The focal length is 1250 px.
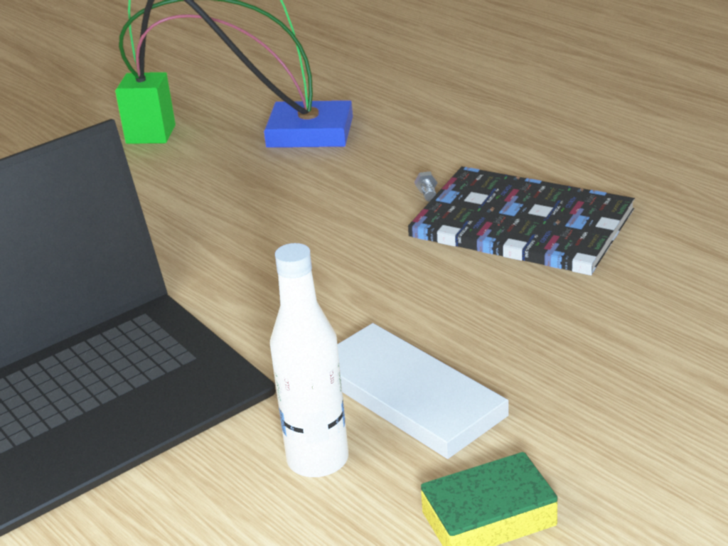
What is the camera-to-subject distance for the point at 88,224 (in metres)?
1.357

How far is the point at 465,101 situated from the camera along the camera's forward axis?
1.815m

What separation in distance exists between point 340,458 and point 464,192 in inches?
19.71

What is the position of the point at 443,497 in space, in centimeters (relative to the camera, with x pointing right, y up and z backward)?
(6.9, -19.5, -108.6)

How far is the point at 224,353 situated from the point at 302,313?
0.261 m

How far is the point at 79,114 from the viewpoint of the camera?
73.70 inches

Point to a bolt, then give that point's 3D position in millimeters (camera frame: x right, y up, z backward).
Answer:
(426, 185), at (80, 111, -1578)

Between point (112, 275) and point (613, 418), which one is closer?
point (613, 418)

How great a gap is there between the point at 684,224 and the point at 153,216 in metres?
0.664

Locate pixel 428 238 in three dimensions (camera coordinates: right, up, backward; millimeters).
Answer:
(78, 42, -1503)

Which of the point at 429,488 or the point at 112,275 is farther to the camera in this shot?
the point at 112,275

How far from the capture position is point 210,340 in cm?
134.5

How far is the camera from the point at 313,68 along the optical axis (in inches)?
76.82

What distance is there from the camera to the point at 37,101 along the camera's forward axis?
1924 millimetres

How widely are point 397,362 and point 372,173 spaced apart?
17.36 inches

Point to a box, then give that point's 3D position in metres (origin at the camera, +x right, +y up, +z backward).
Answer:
[416,391], at (0.052, -0.117, -1.232)

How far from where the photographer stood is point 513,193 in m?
1.554

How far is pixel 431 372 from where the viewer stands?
1.256 m

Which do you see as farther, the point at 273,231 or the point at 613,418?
the point at 273,231
